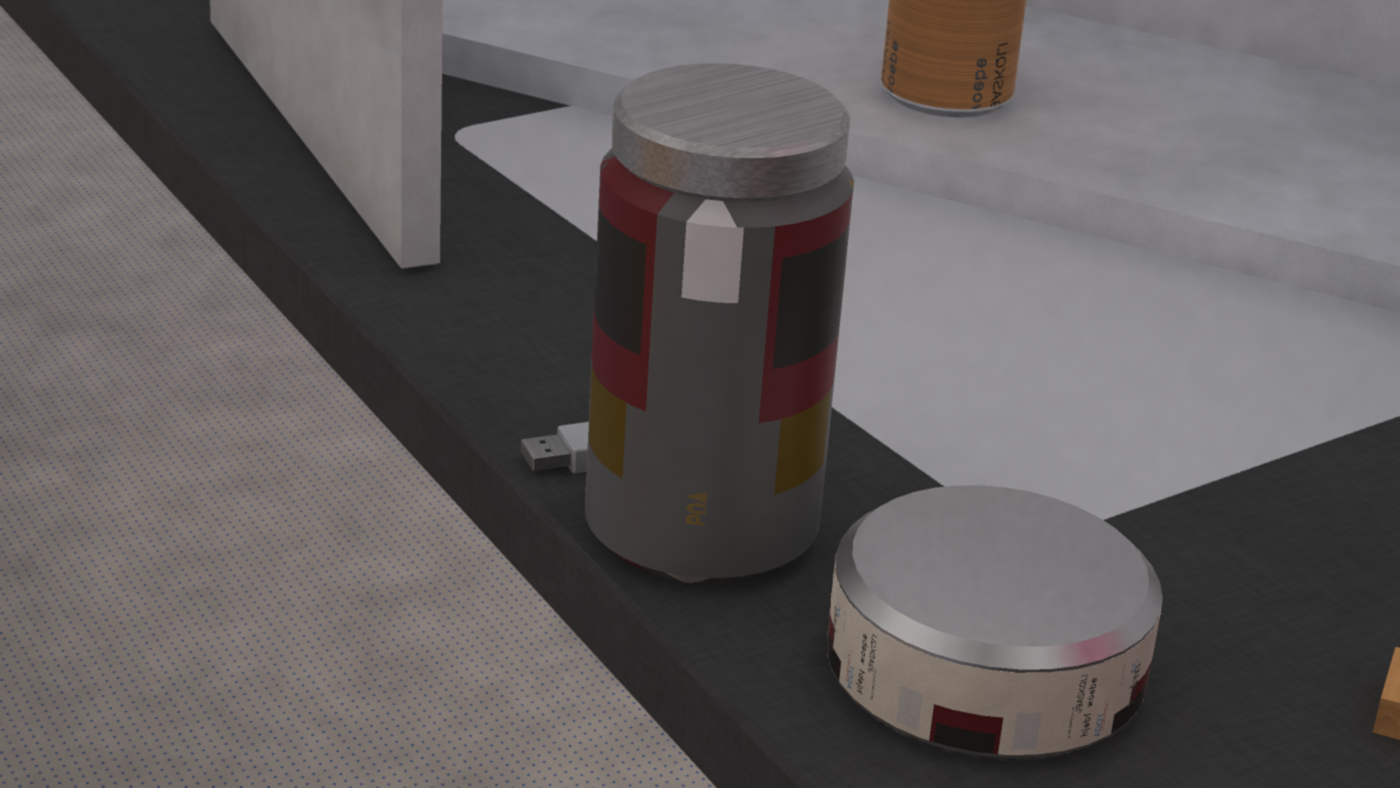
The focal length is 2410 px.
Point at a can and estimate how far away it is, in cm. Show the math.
Location: (992, 622)
Endpoints: (832, 594), (1152, 652)
Size in pixels = √((1152 - 832)² + (652 - 594)²) = 325 px
Actual size ≈ 8.2 cm
Distance = focal length × actual size / size in pixels = 2410 × 8.2 / 325 = 60.8 cm
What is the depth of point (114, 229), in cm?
239.0
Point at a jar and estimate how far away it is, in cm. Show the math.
Location: (716, 319)
Endpoints: (703, 583), (733, 64)
Size in pixels = √((733 - 703)² + (583 - 64)²) = 520 px
Actual size ≈ 14.2 cm
Distance = focal length × actual size / size in pixels = 2410 × 14.2 / 520 = 65.8 cm
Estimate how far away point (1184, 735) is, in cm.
62.3
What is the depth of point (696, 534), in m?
0.657
